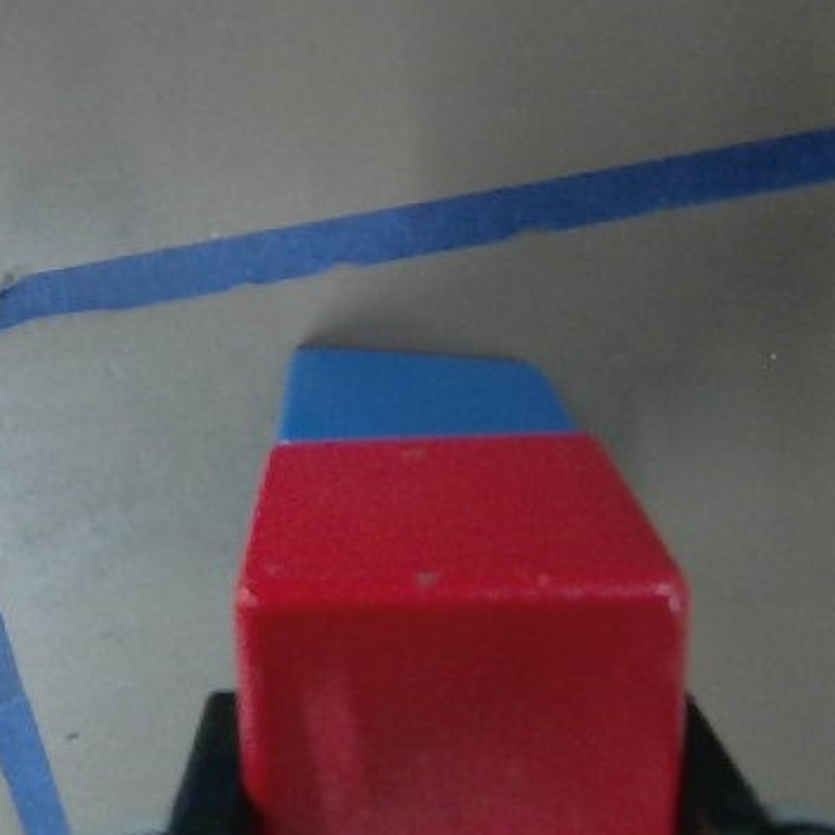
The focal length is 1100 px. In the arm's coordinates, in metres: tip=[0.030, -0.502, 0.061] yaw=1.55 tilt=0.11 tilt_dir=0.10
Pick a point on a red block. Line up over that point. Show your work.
Red block: at (462, 606)
Spot straight below the gripper: (418, 564)
Error right in the image ≈ -0.001 m
Error up in the image ≈ 0.039 m (measured in the arm's xy plane; from this camera angle, the point appears below the landing spot)
Image right, in the arm's axes = (cos(yaw), sin(yaw)) = (cos(1.55), sin(1.55)) = (0.021, 1.000)
Image up, in the arm's axes = (-sin(yaw), cos(yaw)) = (-1.000, 0.021)
Move = error right × image right + error up × image up = -0.001 × (0.021, 1.000) + 0.039 × (-1.000, 0.021) = (-0.039, 0.000) m
Goal = tip + move = (0.030, -0.502) + (-0.039, 0.000) = (-0.009, -0.502) m
Length of the move = √((-0.039)² + 0.000²) = 0.039 m
Lined up before the move (within 0.02 m)? 0.039 ≥ 0.02, so no
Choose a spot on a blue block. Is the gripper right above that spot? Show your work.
Blue block: at (346, 393)
Spot straight below the gripper: (418, 564)
Error right in the image ≈ -0.014 m
Error up in the image ≈ 0.043 m
Image right, in the arm's axes = (cos(yaw), sin(yaw)) = (cos(1.55), sin(1.55)) = (0.021, 1.000)
Image up, in the arm's axes = (-sin(yaw), cos(yaw)) = (-1.000, 0.021)
Move = error right × image right + error up × image up = -0.014 × (0.021, 1.000) + 0.043 × (-1.000, 0.021) = (-0.043, -0.013) m
Goal = tip + move = (0.030, -0.502) + (-0.043, -0.013) = (-0.013, -0.515) m
Length of the move = √((-0.043)² + (-0.013)²) = 0.045 m
Lined up (within 0.02 m)? 0.045 ≥ 0.02, so no
